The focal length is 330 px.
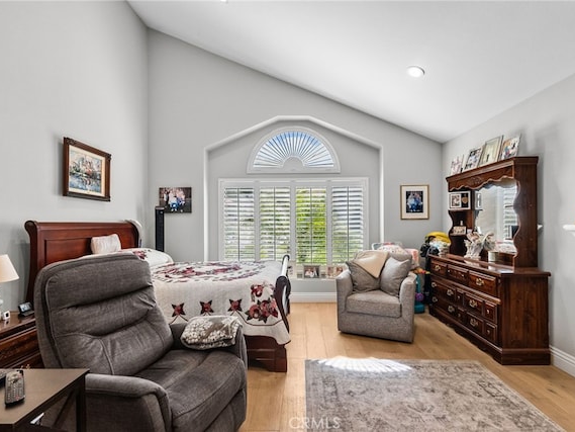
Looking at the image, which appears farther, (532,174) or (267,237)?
(267,237)

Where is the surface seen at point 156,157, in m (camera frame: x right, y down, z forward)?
(-2.00, -0.89, 5.14)

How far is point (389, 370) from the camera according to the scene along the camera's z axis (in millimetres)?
2798

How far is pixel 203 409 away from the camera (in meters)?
1.56

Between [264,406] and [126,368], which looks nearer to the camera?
[126,368]

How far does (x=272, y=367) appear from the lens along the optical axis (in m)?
2.87

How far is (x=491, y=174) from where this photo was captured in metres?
3.34

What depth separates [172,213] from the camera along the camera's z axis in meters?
5.11

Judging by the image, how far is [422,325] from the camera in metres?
4.03

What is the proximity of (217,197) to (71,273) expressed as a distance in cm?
374

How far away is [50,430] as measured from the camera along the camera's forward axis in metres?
1.21

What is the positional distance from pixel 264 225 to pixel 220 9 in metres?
2.93

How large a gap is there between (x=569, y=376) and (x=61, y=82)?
514cm

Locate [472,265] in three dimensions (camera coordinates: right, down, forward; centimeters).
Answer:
(189, 51, 339)

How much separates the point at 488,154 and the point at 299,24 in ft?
8.00

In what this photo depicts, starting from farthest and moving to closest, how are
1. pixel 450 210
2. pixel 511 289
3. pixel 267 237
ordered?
1. pixel 267 237
2. pixel 450 210
3. pixel 511 289

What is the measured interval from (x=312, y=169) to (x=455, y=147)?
2.06 m

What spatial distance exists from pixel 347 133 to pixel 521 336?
3403 millimetres

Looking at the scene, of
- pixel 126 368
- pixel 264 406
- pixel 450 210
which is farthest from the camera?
pixel 450 210

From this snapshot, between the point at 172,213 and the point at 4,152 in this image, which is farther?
the point at 172,213

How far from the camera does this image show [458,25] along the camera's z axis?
2633 millimetres

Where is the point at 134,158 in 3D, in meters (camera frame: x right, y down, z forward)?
(-2.13, -0.81, 4.73)

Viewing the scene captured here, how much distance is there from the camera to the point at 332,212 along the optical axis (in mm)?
5270
